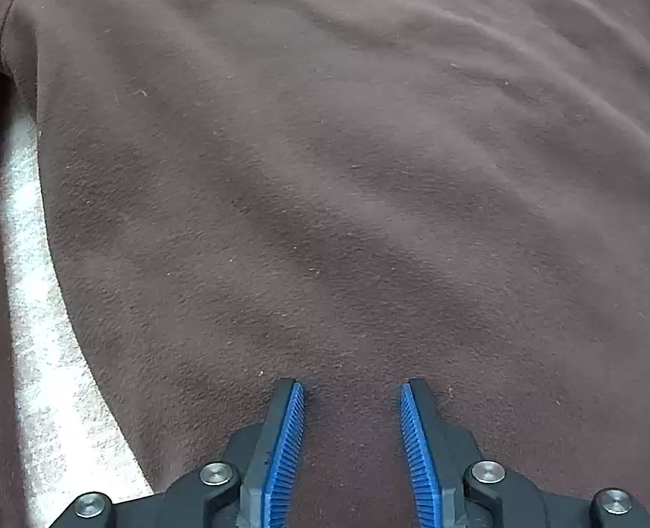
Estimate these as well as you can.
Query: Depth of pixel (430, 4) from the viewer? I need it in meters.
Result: 0.17
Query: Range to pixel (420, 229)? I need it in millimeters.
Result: 134
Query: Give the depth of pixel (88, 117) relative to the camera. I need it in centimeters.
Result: 14
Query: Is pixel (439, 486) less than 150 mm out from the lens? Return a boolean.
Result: True
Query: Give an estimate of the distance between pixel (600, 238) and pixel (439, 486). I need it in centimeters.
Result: 12
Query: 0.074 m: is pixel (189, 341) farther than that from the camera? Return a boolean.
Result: True
